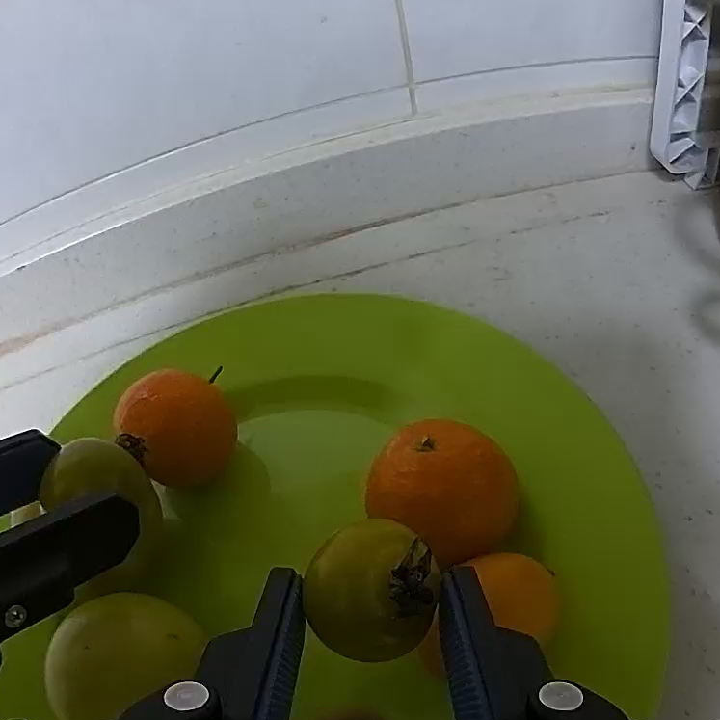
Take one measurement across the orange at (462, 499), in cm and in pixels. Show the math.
True size ~ 4.0 cm
Endpoints: (384, 446), (508, 531)
Apparent size = sqrt((508 - 384)**2 + (531 - 446)**2) = 150 px
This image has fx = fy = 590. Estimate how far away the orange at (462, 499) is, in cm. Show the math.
Depth = focal length * true size / apparent size = 590 * 4.0 / 150 = 15.7 cm
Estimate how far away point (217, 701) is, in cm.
7.8
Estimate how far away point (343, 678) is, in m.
0.16
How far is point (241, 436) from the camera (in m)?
0.21
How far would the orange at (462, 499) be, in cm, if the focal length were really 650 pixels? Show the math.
Depth = focal length * true size / apparent size = 650 * 4.0 / 150 = 17.3 cm
